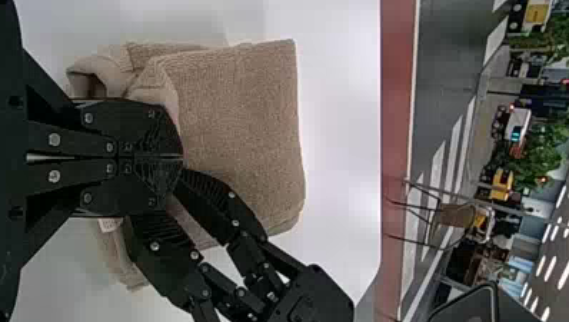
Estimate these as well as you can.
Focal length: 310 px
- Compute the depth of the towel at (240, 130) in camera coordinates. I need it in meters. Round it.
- About 0.3 m.
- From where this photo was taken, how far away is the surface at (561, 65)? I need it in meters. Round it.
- About 6.9 m.
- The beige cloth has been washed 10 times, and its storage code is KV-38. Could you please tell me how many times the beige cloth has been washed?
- The beige cloth has been washed 10 times.
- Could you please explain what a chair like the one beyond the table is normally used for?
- A chair is normally used for sitting on.
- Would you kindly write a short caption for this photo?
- A black robotic gripper reaches over a tan cloth on a white table, with a room visible beyond the table's edge.
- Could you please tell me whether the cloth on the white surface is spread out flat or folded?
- The cloth is folded, with some bunched-up parts near the gripper.
